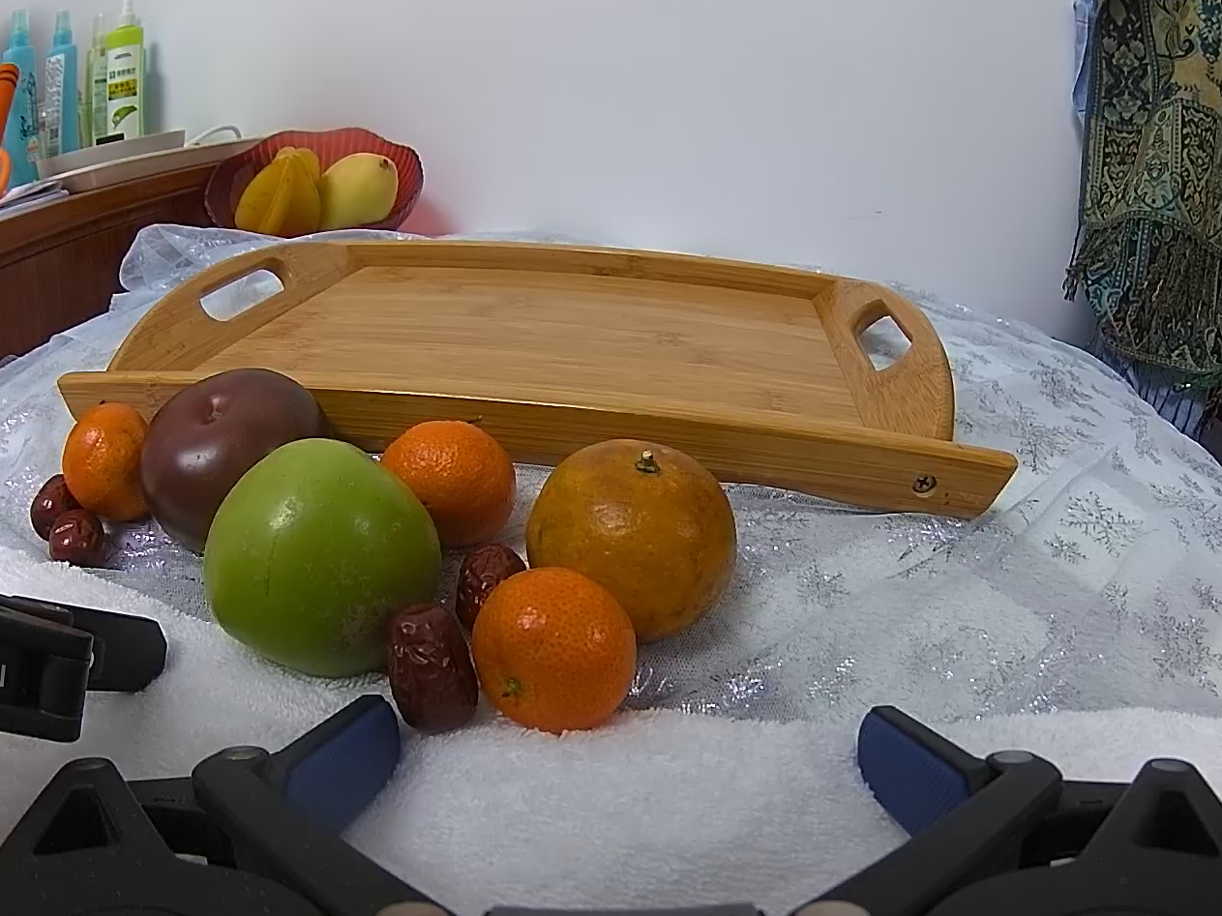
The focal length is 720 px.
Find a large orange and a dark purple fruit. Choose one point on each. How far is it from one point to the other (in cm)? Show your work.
Large orange: pixel (555, 655), depth ≈ 14.3 cm
Dark purple fruit: pixel (432, 672), depth ≈ 14.4 cm
Difference in the image plane ≈ 2.7 cm
Depth difference = 14.4 - 14.3 = 0.1 cm
Distance = √(difference in the image plane² + depth difference²) = √(2.7² + 0.1²) = 2.7 cm
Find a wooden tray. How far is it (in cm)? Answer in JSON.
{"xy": [561, 349], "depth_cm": 31.7}
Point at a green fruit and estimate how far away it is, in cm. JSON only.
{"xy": [319, 546], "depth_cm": 14.4}
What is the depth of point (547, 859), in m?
0.121
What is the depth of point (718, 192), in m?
0.698
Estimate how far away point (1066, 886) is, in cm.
5.5
